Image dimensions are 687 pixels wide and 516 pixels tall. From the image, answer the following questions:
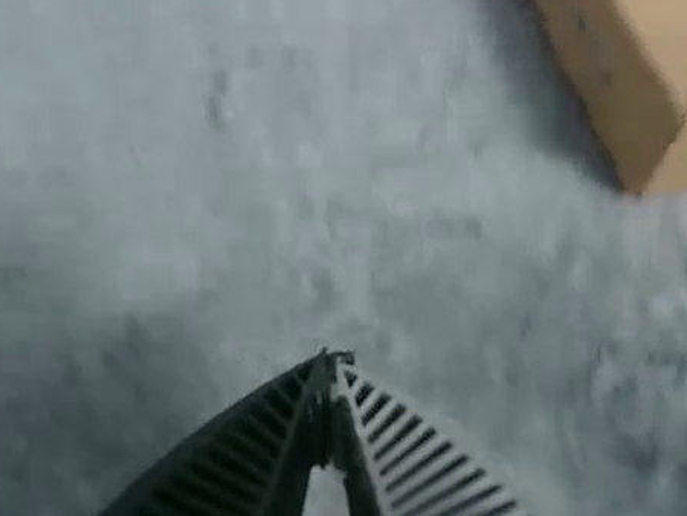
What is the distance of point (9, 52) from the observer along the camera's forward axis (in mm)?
313

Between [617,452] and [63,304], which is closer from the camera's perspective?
[617,452]

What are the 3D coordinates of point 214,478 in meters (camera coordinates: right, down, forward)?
(-0.018, 0.030, 0.095)

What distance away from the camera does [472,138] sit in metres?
0.259

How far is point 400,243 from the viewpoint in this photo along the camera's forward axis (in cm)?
24.1

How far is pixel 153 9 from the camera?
0.316m

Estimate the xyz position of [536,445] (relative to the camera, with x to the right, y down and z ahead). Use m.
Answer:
(0.057, 0.056, 0.203)

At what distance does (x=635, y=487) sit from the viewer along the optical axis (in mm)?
193

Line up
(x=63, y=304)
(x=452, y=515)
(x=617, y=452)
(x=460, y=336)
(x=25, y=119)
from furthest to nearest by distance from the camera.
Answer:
(x=25, y=119) → (x=63, y=304) → (x=460, y=336) → (x=617, y=452) → (x=452, y=515)

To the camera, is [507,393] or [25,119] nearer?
[507,393]

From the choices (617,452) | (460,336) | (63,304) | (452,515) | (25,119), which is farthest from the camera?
(25,119)

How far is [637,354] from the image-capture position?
211 millimetres

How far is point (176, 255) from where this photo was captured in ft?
0.818

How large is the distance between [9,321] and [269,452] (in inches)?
7.01

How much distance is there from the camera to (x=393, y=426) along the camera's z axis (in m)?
0.103

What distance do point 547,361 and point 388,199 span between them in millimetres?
81

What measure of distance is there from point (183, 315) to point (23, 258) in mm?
68

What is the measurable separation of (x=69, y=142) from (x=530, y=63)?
187 mm

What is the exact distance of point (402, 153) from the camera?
0.260m

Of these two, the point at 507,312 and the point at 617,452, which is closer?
the point at 617,452

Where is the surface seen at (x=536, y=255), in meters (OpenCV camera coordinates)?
(0.066, -0.001, 0.232)

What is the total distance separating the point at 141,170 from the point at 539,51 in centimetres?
16.5

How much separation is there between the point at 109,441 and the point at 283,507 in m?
0.141
